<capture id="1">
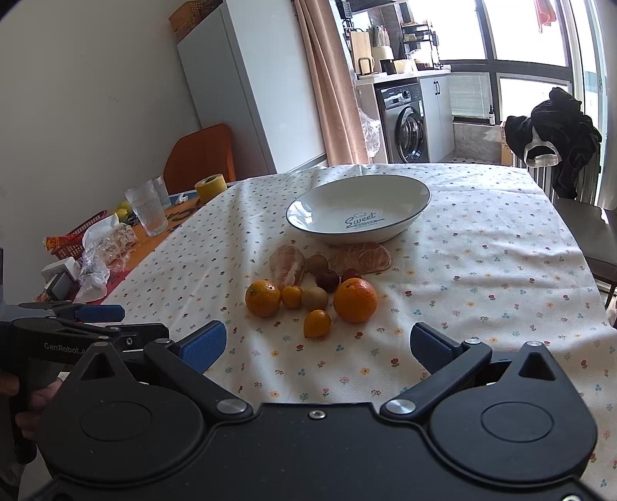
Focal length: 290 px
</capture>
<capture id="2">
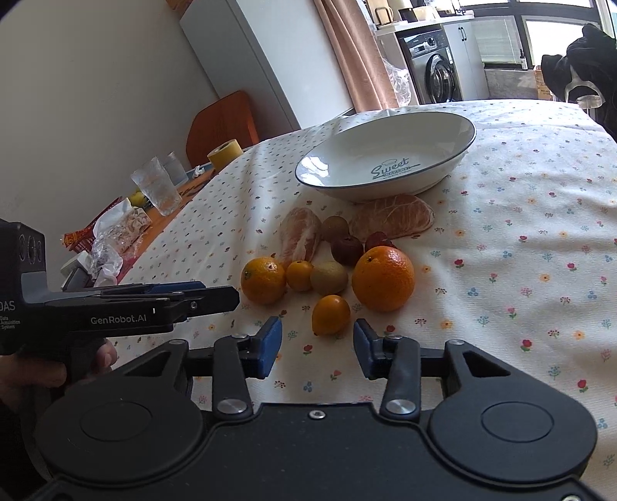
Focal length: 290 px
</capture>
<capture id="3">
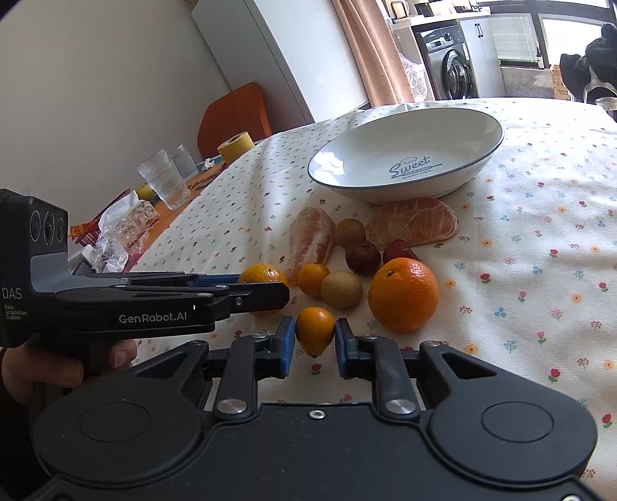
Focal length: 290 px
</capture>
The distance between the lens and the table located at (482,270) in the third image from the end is 11 inches.
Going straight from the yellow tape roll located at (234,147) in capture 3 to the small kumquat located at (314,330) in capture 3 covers 22 inches.
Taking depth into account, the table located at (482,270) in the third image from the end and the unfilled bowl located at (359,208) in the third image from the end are 9 inches apart.
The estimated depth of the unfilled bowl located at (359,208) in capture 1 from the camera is 18 inches.
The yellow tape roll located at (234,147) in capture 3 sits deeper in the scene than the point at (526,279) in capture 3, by 17 inches.
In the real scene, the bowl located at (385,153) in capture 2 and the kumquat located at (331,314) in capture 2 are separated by 10 inches, point to point.
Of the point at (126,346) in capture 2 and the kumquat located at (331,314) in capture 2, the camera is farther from the point at (126,346) in capture 2.
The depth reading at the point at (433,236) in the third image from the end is 14 inches.
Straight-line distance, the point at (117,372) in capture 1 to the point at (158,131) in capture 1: 61 inches.
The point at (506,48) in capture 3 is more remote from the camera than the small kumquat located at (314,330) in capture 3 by 60 inches.
